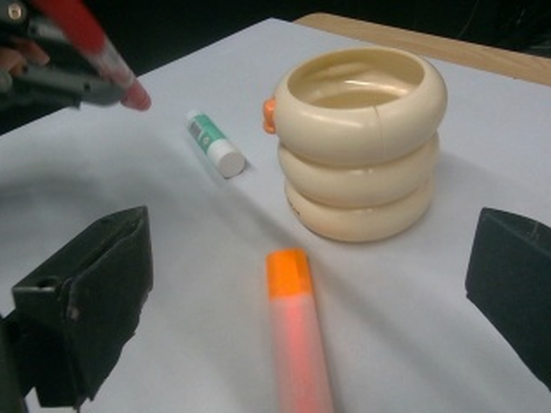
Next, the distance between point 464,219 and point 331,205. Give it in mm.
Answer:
approx. 96 millimeters
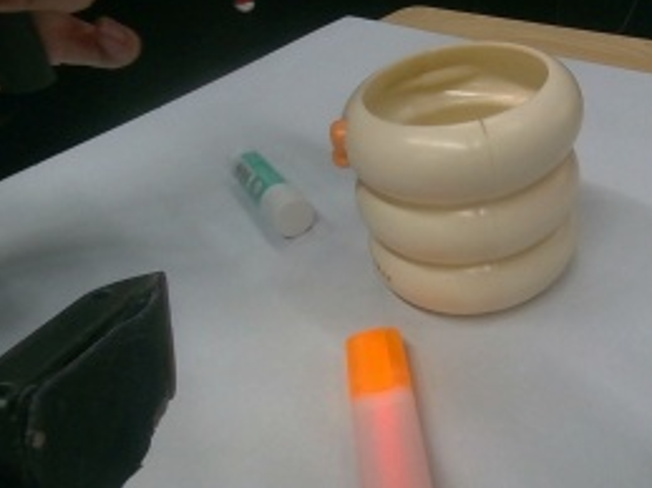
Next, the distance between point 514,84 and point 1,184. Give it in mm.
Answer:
approx. 456 millimeters
